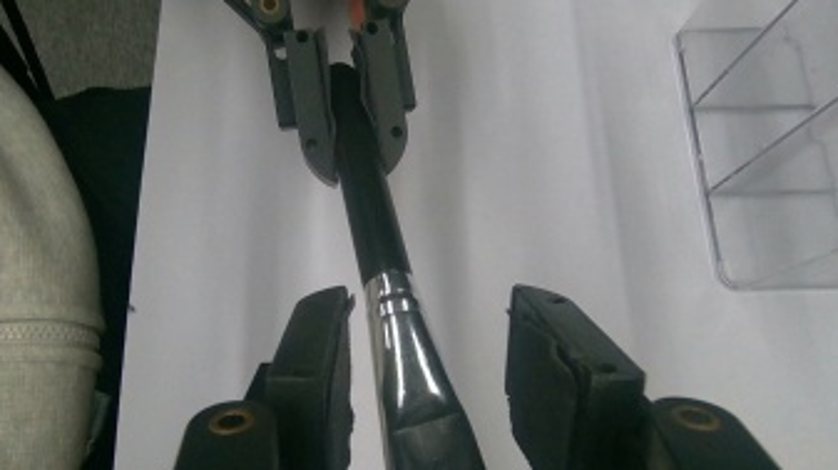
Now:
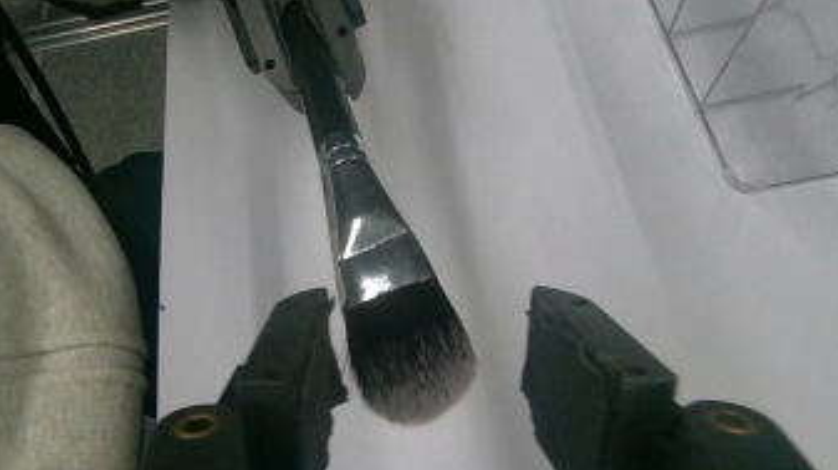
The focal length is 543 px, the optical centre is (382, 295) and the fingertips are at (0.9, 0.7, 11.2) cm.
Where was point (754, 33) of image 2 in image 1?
[782, 146]
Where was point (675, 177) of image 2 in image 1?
[670, 260]
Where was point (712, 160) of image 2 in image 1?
[708, 250]
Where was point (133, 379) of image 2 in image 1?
[88, 360]
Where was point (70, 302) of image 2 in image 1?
[25, 268]
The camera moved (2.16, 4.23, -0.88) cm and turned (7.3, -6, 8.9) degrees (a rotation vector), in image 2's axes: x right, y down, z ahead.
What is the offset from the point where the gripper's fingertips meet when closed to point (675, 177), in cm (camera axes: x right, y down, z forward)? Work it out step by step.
In image 1: (670, 260)
Lens distortion: small
With the camera's turn undone = (670, 260) rotated by (-7.3, 6, -8.9) degrees = (741, 278)
Shift in y = 278 - 177 = 101 px
Pixels from centre = 278 - 295 = -17 px
Depth = (focal length * move down - pixels from centre * move ahead) / shift = (543 * 4.23 - (-17) * (-0.88)) / 101 = (2296.89 - 14.96) / 101 = 2281.93 / 101 = 22.6 cm
Right of the camera = (x - centre x) * depth / focal length = (675 - 382) * 22.6 / 543 = 12.2 cm
Down from the camera = (y - centre y) * depth / focal length = (177 - 295) * 22.6 / 543 = -4.9 cm
Offset = (right, down, depth) - fingertips = (12.2, -4.9, 22.6) - (0.9, 0.7, 11.2) = (11.3, -5.6, 11.4) cm
Would the fingertips close on that exact spot? no
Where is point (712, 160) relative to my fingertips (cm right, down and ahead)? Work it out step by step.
In image 1: (708, 250)
Lens distortion: small
With the camera's turn undone = (708, 250) rotated by (-7.3, 6, -8.9) degrees = (781, 261)
Shift in y = 261 - 160 = 101 px
Pixels from centre = 261 - 295 = -34 px
Depth = (focal length * move down - pixels from centre * move ahead) / shift = (543 * 4.23 - (-34) * (-0.88)) / 101 = (2296.89 - 29.92) / 101 = 2266.97 / 101 = 22.4 cm
Right of the camera ~ 13.7 cm
Down from the camera ~ -5.7 cm
Offset = (right, down, depth) - fingertips = (13.7, -5.7, 22.4) - (0.9, 0.7, 11.2) = (12.8, -6.4, 11.2) cm
Would the fingertips close on that exact spot? no
